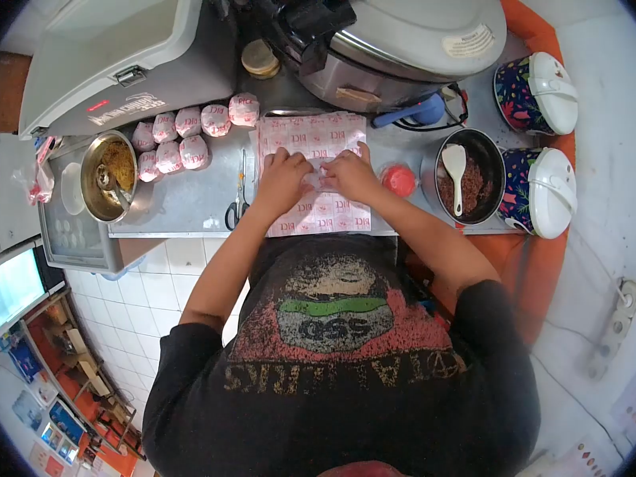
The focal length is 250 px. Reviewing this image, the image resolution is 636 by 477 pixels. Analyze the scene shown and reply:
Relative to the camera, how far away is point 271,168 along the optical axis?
444 millimetres

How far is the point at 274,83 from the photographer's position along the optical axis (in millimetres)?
515

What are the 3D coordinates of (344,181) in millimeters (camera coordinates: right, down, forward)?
(49, -105, 441)

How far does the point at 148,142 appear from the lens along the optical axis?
0.486 m

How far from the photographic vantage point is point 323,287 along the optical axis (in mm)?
305

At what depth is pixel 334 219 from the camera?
1.974ft

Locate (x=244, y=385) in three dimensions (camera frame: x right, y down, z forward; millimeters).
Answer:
(-70, 138, 193)

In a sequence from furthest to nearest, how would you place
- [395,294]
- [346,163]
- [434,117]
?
[434,117], [346,163], [395,294]

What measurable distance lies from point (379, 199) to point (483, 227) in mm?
469

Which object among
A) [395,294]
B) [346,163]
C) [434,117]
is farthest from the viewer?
[434,117]

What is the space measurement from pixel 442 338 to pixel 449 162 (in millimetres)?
518

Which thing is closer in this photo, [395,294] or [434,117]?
[395,294]

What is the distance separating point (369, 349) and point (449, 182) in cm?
55.8

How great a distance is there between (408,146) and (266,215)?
0.420 m

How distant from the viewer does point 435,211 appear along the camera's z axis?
2.043 ft

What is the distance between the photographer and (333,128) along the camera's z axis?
54.4 centimetres

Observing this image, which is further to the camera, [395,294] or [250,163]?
[250,163]

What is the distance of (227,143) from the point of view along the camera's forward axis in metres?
0.554

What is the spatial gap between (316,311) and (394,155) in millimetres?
481

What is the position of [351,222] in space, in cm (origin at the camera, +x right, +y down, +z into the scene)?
(8.3, -3.9, 59.5)

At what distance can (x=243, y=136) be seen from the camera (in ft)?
1.811

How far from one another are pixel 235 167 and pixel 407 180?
0.423 metres
